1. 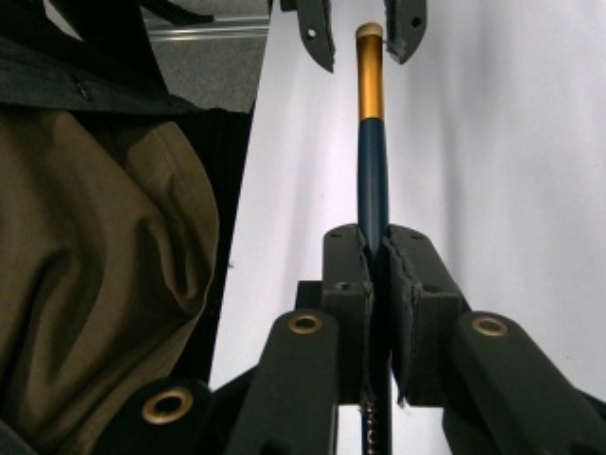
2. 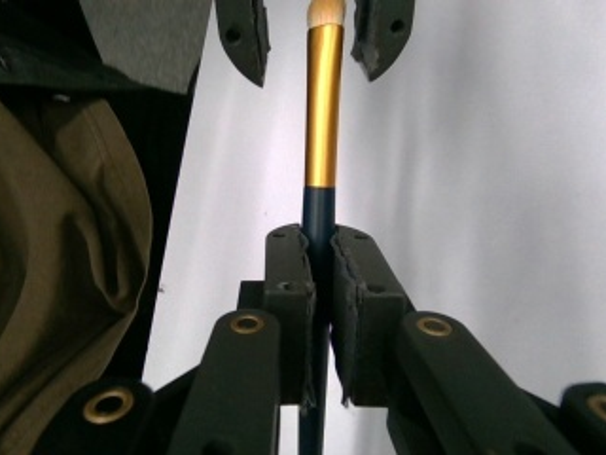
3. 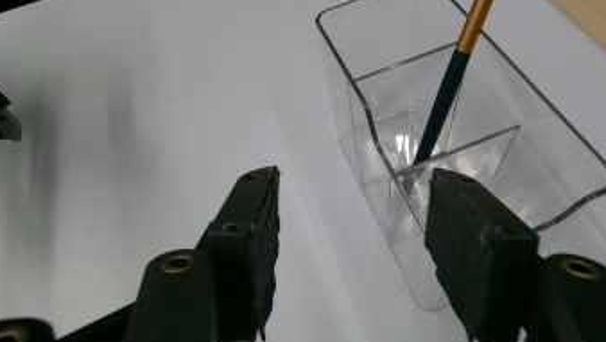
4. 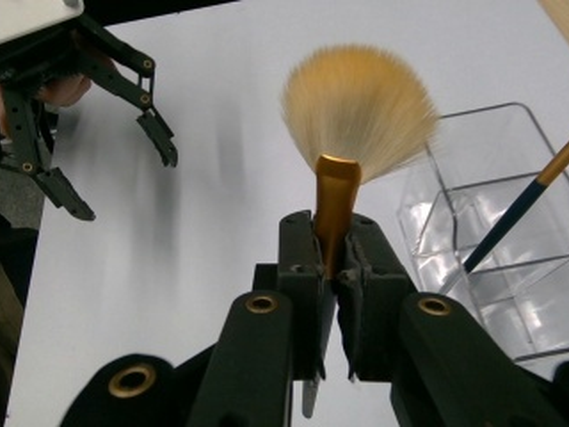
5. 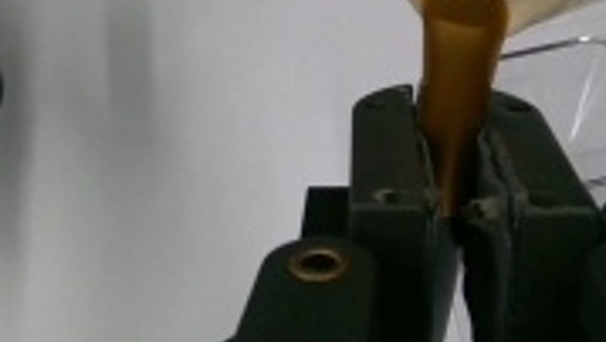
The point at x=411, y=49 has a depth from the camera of 0.338 m.
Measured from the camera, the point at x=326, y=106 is 0.336 m away.
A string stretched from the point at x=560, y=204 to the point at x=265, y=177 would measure 0.258 m.
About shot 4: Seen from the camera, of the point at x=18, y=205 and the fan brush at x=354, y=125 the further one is the point at x=18, y=205.
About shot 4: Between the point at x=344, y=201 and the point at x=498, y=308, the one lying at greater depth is the point at x=498, y=308.
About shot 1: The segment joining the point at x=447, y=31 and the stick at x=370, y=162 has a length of 0.188 m.
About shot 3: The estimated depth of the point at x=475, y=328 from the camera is 0.075 m.
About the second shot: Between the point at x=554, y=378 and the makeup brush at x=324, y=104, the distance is 0.145 m.
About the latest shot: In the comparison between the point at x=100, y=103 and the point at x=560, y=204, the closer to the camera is the point at x=560, y=204.
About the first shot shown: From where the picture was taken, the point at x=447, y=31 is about 0.246 m away.
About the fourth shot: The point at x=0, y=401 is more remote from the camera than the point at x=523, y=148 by 0.148 m.
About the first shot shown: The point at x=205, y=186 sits 0.331 m from the camera.
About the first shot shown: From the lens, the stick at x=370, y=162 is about 0.107 m away.
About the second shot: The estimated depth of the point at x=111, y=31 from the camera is 1.035 m.
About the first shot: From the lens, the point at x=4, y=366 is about 0.260 m away.
